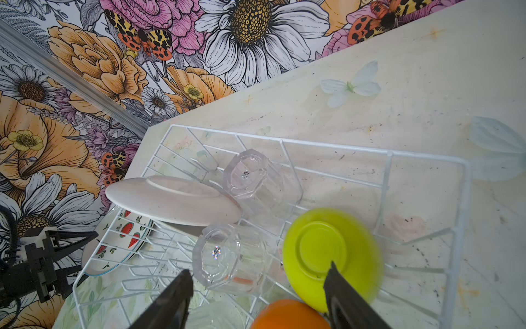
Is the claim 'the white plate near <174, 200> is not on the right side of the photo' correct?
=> yes
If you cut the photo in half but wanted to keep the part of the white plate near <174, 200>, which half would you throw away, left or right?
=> right
